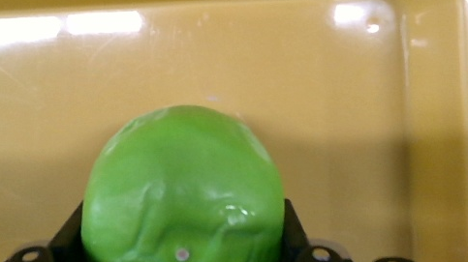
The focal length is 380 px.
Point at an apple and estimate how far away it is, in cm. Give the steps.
Location: (182, 209)
Endpoints: (82, 211), (284, 211)
Span in the image = 284 − 82 = 202 px
Physical span ≈ 6.8 cm
Distance from the camera = focal length × physical span / span in the image = 380 × 6.8 / 202 = 12.8 cm
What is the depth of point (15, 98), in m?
0.187
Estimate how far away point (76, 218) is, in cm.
13.5
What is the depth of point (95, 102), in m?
0.186
